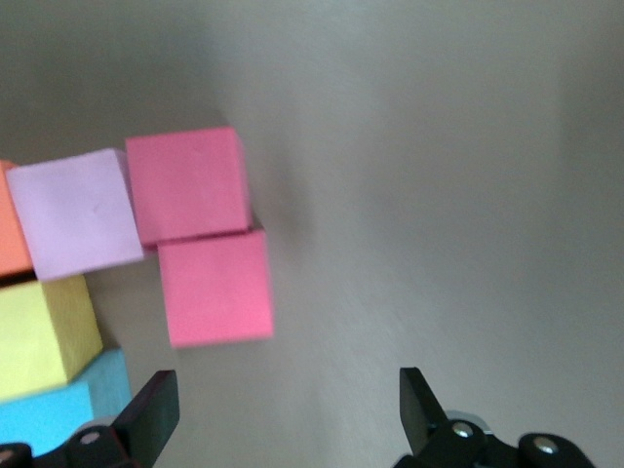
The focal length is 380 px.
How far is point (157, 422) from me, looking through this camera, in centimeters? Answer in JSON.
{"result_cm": 12.9}

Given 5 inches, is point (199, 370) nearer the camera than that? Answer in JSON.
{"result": false}

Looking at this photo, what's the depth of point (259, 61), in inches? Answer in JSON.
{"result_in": 10.6}

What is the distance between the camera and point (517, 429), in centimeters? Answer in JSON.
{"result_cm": 30.5}

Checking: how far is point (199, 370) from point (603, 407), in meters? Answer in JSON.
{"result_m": 0.329}

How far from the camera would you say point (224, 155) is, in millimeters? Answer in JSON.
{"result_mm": 212}

